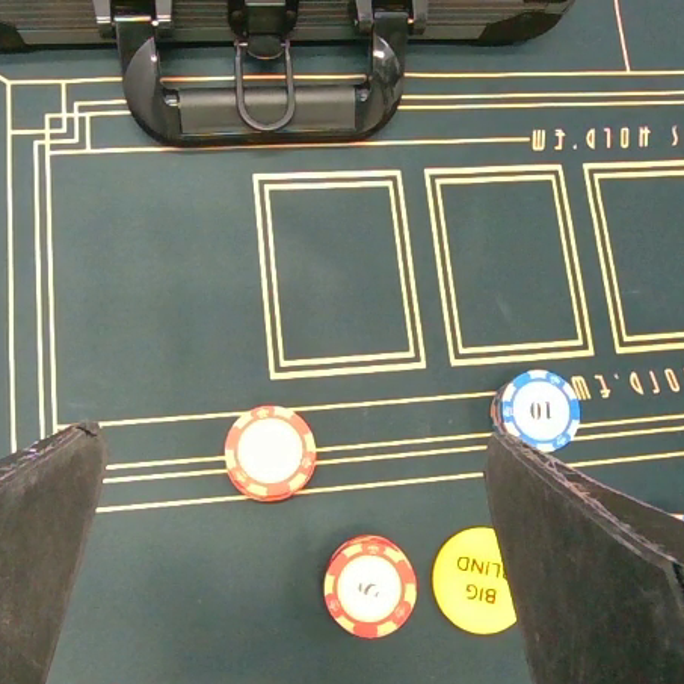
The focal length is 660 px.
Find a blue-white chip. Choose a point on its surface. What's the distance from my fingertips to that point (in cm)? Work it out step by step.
Where the fingertips would meet: at (290, 445), depth ≈ 14.9 cm
Blue-white chip: at (536, 400), depth ≈ 31.7 cm
Forward = object depth − fingertip depth = 31.7 − 14.9 = 16.8 cm
Right of the fingertips ≈ 11.4 cm
Down from the fingertips ≈ -0.2 cm
Straight-line distance = √(forward² + right² + down²) = √(16.8² + 11.4² + (-0.2)²) = 20.3 cm
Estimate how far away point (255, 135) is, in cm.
32.8
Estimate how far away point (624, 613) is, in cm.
8.3
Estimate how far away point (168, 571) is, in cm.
30.1
